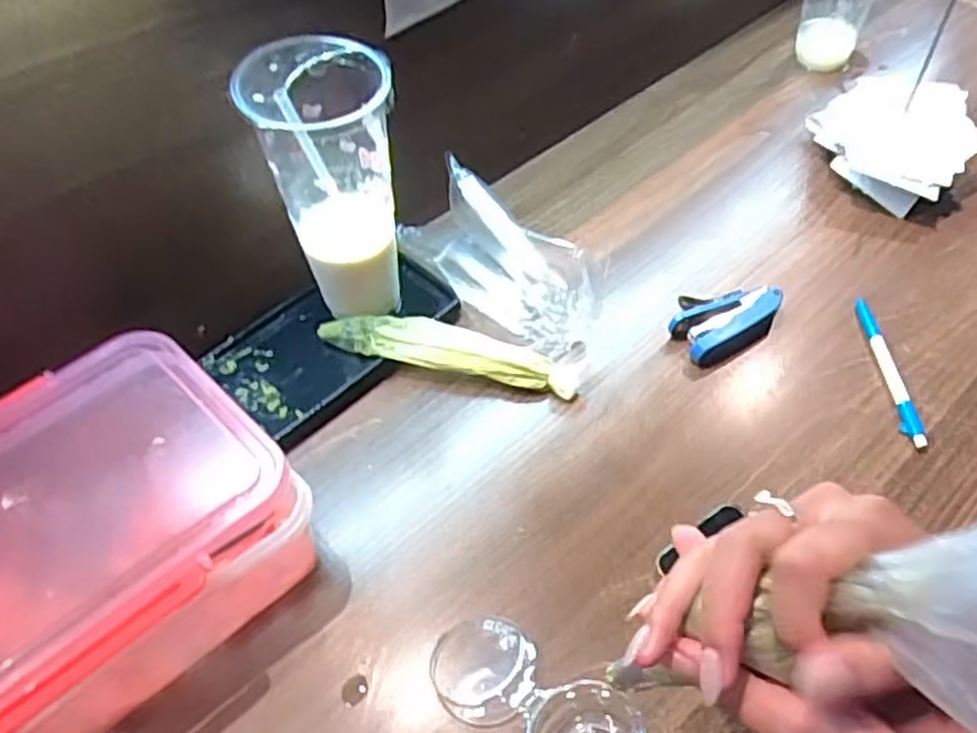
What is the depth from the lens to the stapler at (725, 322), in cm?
57.4
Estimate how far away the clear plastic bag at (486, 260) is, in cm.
56.0
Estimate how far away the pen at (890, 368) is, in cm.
55.7
